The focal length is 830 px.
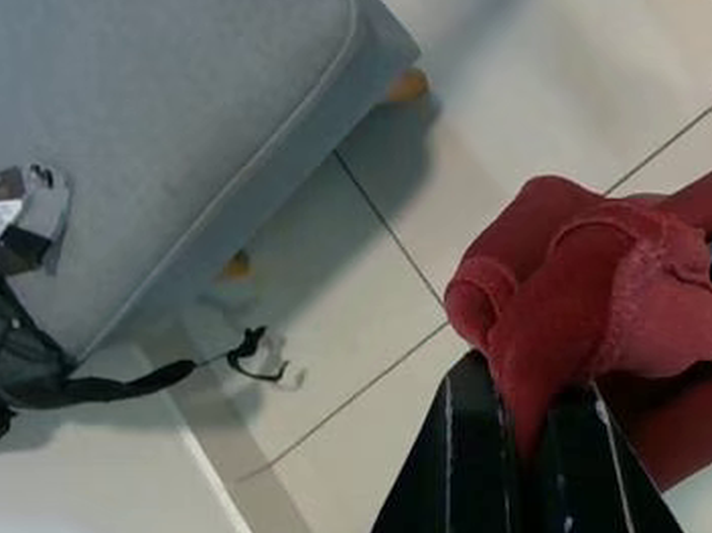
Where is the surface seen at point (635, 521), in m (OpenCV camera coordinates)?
(0.025, 0.023, 0.071)

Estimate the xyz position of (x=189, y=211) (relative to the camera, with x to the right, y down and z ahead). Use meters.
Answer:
(-0.142, -0.048, 0.739)

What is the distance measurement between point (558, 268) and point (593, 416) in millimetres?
18

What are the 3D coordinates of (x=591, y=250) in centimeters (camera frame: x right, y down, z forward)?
(2.6, -0.2, 9.0)

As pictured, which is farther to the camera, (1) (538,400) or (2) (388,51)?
(2) (388,51)

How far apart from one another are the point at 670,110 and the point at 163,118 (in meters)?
0.512

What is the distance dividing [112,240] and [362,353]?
16.16 inches

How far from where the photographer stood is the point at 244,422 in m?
1.183

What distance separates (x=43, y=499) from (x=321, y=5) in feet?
2.037

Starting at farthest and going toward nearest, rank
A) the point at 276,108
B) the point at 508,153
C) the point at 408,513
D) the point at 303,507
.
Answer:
the point at 303,507 → the point at 508,153 → the point at 276,108 → the point at 408,513

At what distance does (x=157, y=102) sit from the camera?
0.717m

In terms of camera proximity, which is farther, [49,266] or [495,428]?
[49,266]

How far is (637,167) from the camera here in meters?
0.869

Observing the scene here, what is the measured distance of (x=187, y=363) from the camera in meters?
0.939

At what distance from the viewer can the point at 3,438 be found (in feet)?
3.120

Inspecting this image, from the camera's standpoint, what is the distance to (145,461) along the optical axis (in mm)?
1045

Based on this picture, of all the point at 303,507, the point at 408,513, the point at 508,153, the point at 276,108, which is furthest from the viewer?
the point at 303,507

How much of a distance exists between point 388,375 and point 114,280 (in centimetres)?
40.3

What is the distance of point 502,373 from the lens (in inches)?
3.32

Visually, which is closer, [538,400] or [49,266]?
[538,400]

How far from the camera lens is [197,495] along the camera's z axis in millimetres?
1065

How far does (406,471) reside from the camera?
0.268ft

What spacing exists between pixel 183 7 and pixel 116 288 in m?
0.263
